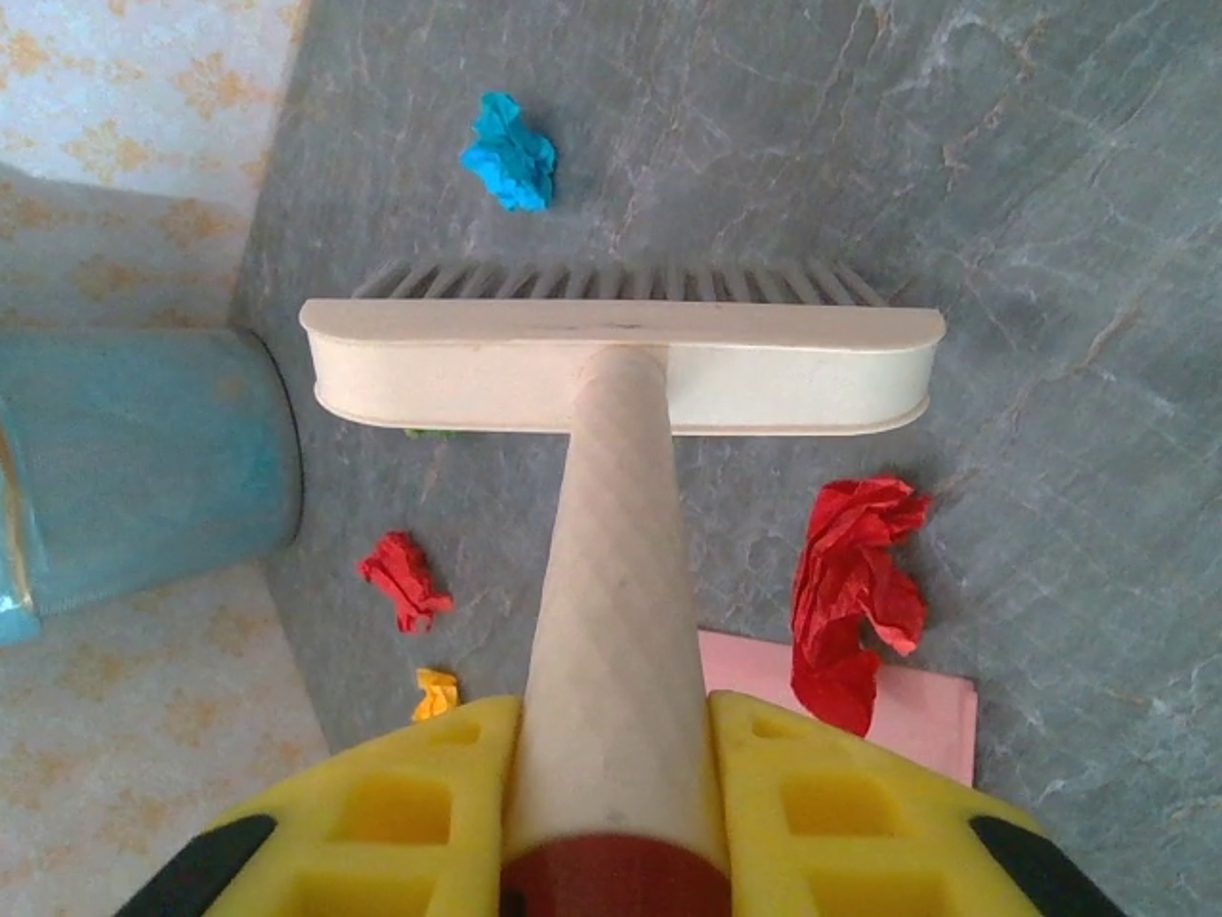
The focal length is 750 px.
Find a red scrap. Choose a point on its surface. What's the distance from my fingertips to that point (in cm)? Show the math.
Where the fingertips would meet: pixel (621, 733), depth: about 9.3 cm
Red scrap: pixel (850, 581), depth: about 23.9 cm
Ahead = object depth - fingertip depth = 23.9 - 9.3 = 14.6 cm
Right of the fingertips: about 7.4 cm
Down from the fingertips: about 0.6 cm
Total distance = sqrt(ahead^2 + right^2 + down^2) = sqrt(14.6^2 + 7.4^2 + 0.6^2) = 16.4 cm
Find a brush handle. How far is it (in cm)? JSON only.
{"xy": [613, 744], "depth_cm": 7.7}
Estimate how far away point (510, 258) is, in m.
0.39
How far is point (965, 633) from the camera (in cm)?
24.6
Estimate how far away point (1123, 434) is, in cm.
20.4
